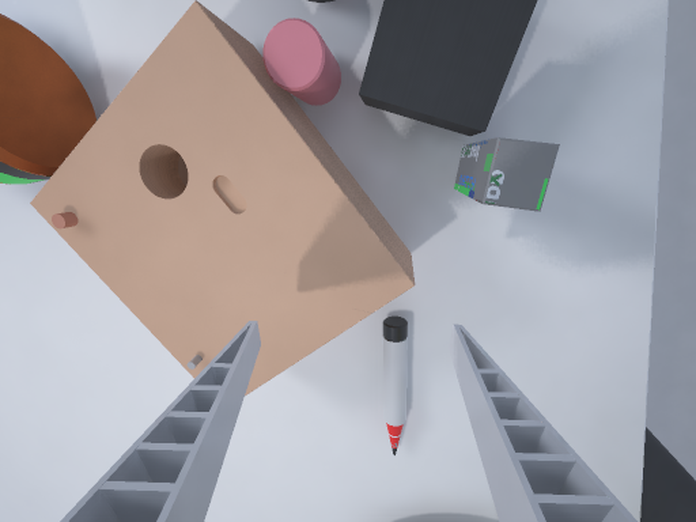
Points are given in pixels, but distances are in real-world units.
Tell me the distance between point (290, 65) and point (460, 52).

Approximately 7.9 cm

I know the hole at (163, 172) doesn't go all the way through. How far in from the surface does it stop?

Approximately 3.1 cm

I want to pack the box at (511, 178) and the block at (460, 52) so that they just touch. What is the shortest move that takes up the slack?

Approximately 0.5 cm

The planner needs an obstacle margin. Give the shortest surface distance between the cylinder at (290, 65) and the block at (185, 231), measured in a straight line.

Approximately 0.3 cm

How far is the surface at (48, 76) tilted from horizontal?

Approximately 90°

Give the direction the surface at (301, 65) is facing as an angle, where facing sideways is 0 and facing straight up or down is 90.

Approximately 90°

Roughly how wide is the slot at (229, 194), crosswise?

Approximately 1.0 cm

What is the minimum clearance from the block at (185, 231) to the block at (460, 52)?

Approximately 3.1 cm

